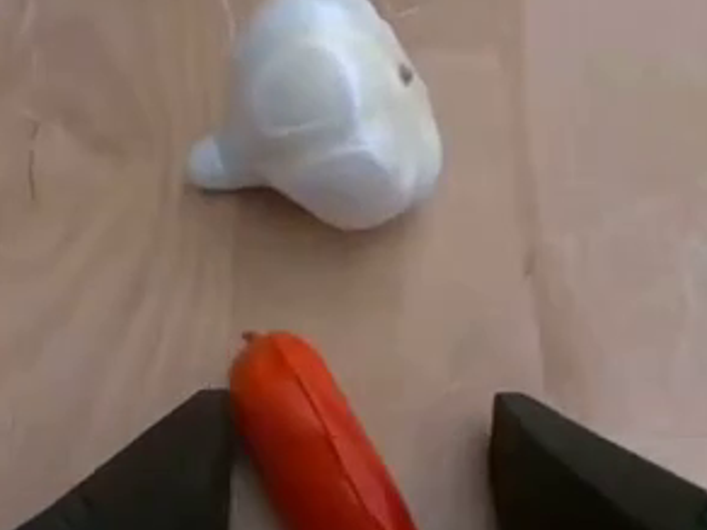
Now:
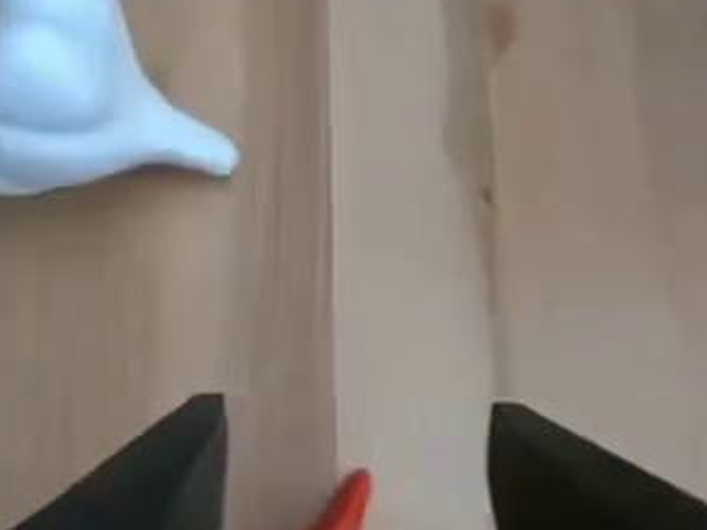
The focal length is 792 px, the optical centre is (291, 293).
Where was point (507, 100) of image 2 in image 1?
out of view
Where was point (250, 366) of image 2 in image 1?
out of view
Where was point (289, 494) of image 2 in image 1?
out of view
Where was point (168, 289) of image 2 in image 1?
out of view
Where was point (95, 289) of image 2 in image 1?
out of view
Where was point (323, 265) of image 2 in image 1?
out of view
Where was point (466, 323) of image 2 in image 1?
out of view
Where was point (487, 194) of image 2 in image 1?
out of view
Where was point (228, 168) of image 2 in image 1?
out of view
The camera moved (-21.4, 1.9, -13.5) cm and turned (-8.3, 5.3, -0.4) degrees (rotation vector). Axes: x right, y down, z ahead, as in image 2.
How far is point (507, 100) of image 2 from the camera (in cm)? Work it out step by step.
In image 1: out of view, so can't triangulate
Estimated depth ≈ 23.6 cm
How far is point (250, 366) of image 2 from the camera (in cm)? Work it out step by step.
In image 1: out of view, so can't triangulate
Estimated depth ≈ 20.6 cm
